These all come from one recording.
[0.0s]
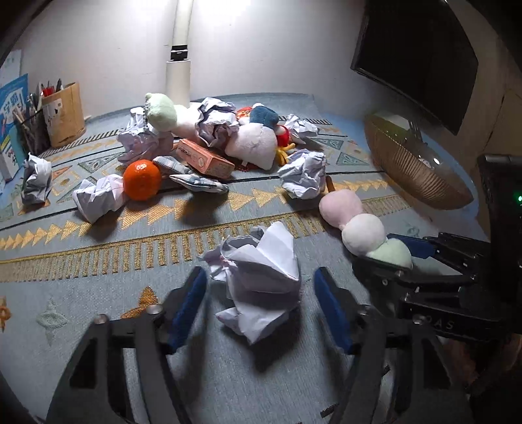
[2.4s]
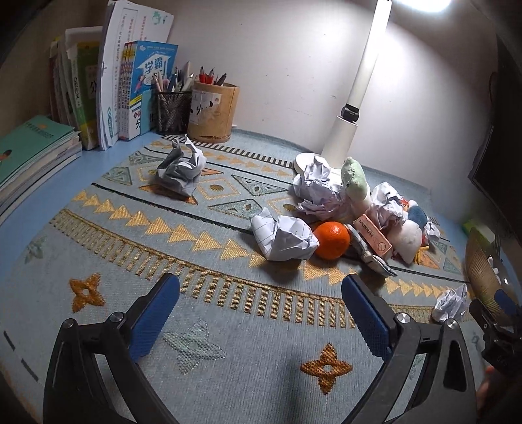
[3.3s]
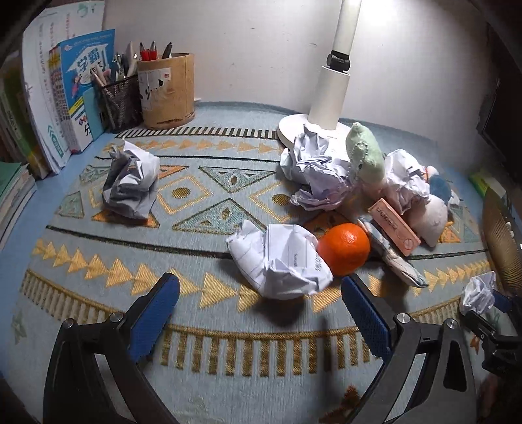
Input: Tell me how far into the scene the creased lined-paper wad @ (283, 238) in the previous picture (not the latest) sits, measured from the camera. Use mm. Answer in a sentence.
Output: It's roughly 163 millimetres from the lens.
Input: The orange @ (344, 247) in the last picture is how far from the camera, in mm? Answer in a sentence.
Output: I'd say 126 millimetres.
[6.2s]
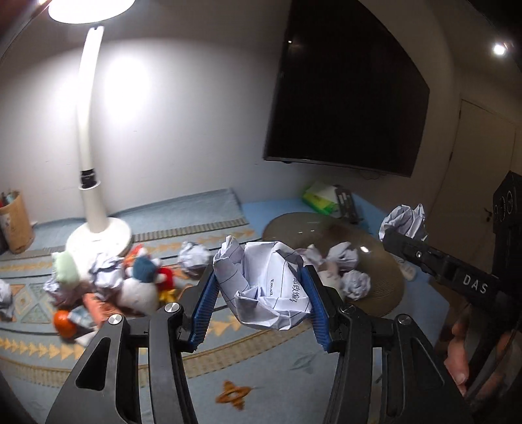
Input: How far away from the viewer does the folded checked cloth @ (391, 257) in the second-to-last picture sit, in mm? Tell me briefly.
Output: About 138 millimetres.
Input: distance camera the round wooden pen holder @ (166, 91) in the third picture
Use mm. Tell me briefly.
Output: Approximately 229 millimetres.
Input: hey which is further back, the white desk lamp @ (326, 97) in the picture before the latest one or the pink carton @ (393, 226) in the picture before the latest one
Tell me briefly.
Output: Farther: the white desk lamp
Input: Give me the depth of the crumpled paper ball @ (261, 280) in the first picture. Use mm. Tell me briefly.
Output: 97 millimetres from the camera.
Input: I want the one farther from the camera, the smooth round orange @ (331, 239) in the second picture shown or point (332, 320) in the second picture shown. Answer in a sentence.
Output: The smooth round orange @ (331, 239) in the second picture shown lies farther out.
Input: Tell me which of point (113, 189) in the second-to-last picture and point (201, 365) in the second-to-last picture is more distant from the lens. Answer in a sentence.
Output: My answer is point (113, 189) in the second-to-last picture.
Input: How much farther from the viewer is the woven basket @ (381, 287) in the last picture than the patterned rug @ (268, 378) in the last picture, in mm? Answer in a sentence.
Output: It's 93 millimetres deeper.
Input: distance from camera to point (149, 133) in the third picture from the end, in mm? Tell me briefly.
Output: Depth: 359 millimetres.
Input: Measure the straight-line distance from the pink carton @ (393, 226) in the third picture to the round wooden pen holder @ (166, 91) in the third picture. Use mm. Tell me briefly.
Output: roughly 328 millimetres
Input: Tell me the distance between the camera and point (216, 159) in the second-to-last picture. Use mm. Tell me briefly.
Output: 228 millimetres or so.
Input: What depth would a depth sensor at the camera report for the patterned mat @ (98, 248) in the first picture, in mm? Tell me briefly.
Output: Roughly 133 millimetres from the viewpoint.
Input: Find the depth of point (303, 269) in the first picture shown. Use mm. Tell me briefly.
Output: Approximately 155 millimetres.
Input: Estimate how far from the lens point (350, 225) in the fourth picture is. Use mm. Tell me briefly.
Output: 413 millimetres.
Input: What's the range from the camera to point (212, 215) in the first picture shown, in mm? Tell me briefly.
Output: Somewhere near 180 millimetres.
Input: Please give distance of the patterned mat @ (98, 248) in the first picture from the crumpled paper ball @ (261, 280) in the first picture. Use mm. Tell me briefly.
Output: 146 millimetres or so.
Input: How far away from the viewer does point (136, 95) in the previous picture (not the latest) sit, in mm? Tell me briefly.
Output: Estimated at 253 millimetres.
